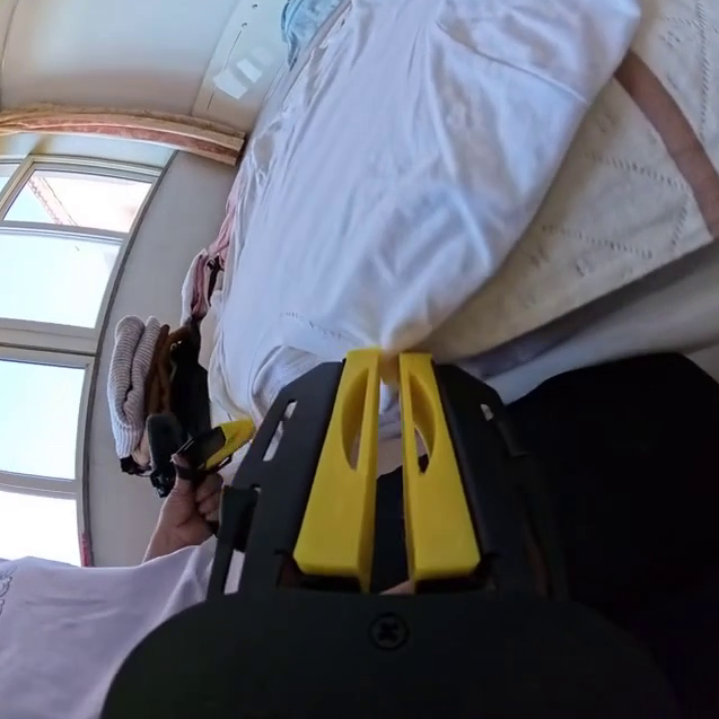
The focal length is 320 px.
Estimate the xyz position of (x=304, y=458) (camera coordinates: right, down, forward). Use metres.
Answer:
(-0.015, 0.025, 0.079)

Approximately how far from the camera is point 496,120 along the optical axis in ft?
0.283

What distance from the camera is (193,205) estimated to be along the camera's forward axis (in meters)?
1.702

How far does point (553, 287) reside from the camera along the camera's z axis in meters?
0.113

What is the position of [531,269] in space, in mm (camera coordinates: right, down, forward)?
(69, -39, 115)

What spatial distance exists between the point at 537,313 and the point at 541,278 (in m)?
0.016

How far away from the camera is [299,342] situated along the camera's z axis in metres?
0.229

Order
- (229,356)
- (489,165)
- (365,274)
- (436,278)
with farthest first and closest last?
(229,356), (365,274), (436,278), (489,165)

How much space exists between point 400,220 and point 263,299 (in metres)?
0.215

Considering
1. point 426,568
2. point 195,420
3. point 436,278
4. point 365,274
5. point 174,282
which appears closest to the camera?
point 426,568

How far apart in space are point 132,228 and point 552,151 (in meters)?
2.117

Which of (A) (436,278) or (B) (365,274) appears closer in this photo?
(A) (436,278)

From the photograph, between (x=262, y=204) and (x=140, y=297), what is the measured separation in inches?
55.04

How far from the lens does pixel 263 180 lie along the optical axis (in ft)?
1.681

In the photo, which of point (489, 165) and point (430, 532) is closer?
point (430, 532)

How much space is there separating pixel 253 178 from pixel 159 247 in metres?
1.353

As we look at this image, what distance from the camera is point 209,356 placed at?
0.638 m

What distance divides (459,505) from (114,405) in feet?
2.594

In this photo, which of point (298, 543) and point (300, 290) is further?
point (300, 290)

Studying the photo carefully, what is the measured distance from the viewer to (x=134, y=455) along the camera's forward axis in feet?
2.610

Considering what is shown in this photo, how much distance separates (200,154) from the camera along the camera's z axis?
176.4cm

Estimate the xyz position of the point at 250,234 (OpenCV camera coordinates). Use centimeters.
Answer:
(-17.3, -19.7, 46.8)

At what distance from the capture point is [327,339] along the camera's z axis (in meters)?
0.199
